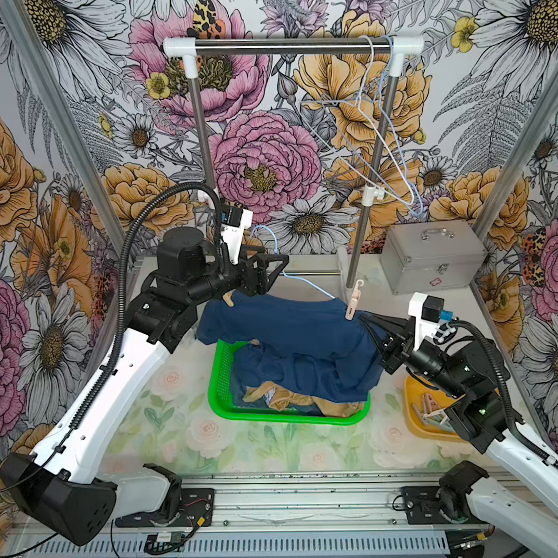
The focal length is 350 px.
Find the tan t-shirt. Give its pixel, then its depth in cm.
(278, 400), 80.4 cm
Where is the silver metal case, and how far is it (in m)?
(440, 262), 1.049 m
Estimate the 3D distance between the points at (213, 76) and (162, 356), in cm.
69.6
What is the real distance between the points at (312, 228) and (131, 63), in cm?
66.4
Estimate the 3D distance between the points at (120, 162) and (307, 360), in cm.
75.8
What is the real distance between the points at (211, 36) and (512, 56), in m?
0.685
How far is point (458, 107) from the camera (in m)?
0.893
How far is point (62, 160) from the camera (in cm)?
90.9
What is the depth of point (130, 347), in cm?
46.1
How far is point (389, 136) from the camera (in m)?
0.952
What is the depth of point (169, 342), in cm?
48.8
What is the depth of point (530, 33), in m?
0.778
